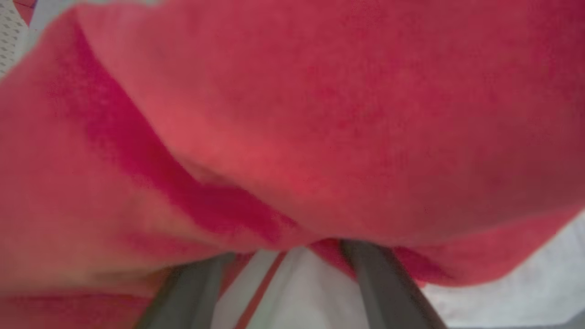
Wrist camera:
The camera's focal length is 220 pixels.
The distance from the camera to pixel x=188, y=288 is 6.2 cm.
